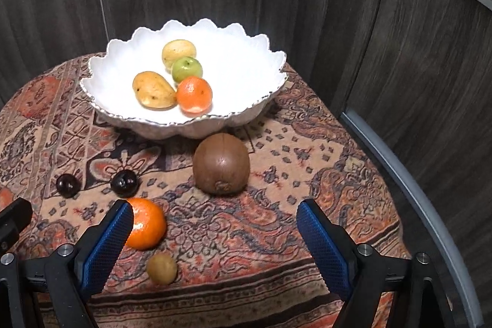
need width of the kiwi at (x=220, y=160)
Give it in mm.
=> About 53 mm across.
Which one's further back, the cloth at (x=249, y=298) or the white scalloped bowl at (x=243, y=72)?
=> The white scalloped bowl, I'd say.
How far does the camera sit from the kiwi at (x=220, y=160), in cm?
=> 20.4 cm or so.
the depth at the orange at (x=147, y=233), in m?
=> Somewhere near 0.171 m.
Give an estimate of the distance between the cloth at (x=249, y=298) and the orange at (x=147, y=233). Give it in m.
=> That's roughly 0.101 m.
